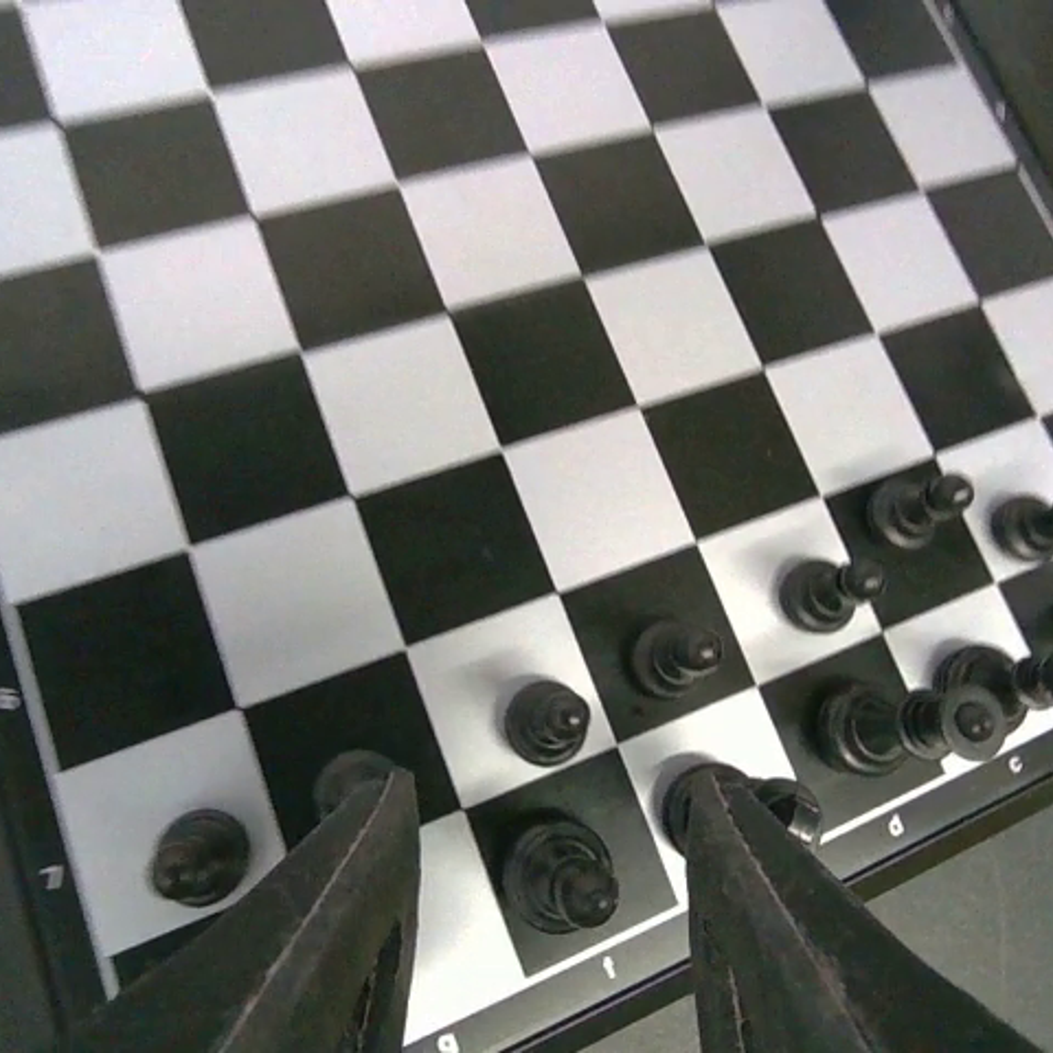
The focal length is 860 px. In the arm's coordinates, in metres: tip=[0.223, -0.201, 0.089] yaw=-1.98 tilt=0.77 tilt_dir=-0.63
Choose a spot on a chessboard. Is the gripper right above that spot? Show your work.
Chessboard: pixel (376, 356)
Going straight down, the gripper lands at: (485, 814)
Offset right in the image ≈ -0.026 m
Offset up in the image ≈ 0.089 m
Image right, in the arm's axes = (cos(yaw), sin(yaw)) = (cos(-1.98), sin(-1.98)) = (-0.398, -0.917)
Image up, in the arm's axes = (-sin(yaw), cos(yaw)) = (0.917, -0.398)
Move = offset right × image right + offset up × image up = -0.026 × (-0.398, -0.917) + 0.089 × (0.917, -0.398) = (0.092, -0.012) m
Target = tip + move = (0.223, -0.201) + (0.092, -0.012) = (0.315, -0.213) m
Length of the move = √(0.092² + (-0.012)²) = 0.093 m
Lined up (within 0.02 m)? 0.093 ≥ 0.02, so no
